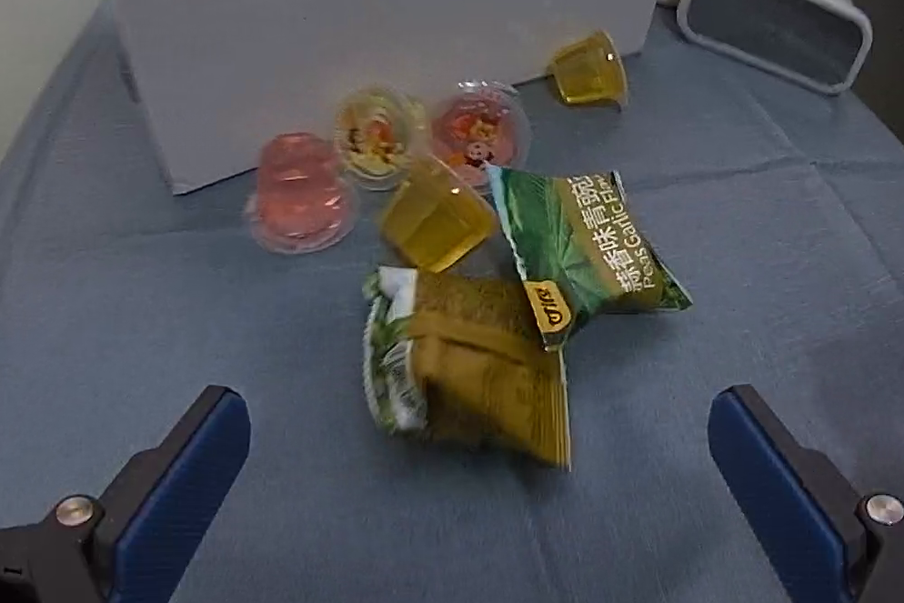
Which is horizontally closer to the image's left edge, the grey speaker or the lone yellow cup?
the lone yellow cup
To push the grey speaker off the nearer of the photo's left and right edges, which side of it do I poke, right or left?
left
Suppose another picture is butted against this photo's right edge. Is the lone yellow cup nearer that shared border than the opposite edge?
yes
